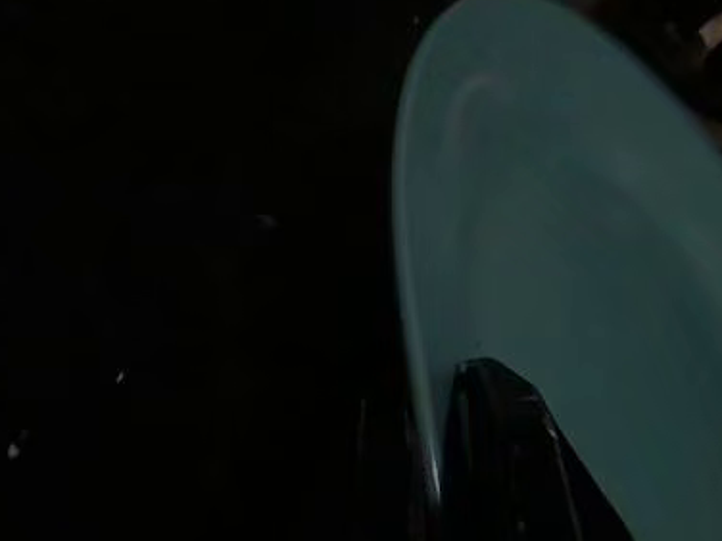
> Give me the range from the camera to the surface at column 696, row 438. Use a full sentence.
The z-distance from the camera to the surface at column 696, row 438 is 18.7cm.
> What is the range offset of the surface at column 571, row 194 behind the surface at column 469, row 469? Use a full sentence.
The range offset of the surface at column 571, row 194 beyond the surface at column 469, row 469 is 10.9cm.
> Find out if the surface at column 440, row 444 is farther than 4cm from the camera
Yep.
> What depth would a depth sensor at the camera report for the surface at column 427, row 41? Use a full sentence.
The z-distance from the camera to the surface at column 427, row 41 is 13.2cm.
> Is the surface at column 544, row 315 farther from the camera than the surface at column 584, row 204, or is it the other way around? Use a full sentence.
Between the surface at column 544, row 315 and the surface at column 584, row 204, the greater distance from the camera belongs to the surface at column 584, row 204.
